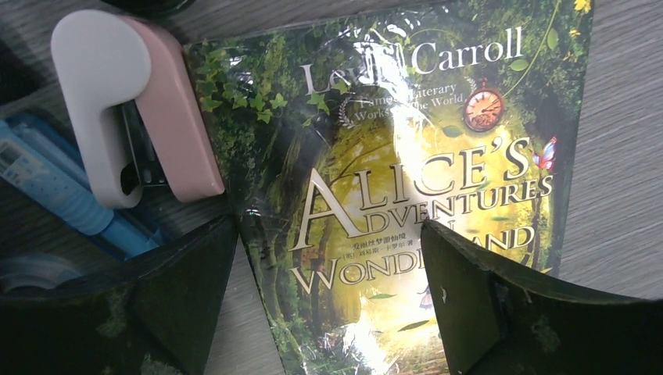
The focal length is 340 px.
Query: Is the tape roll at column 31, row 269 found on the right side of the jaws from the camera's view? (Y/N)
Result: N
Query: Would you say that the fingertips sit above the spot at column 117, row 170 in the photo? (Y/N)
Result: N
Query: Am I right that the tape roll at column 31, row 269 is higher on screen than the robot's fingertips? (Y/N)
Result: N
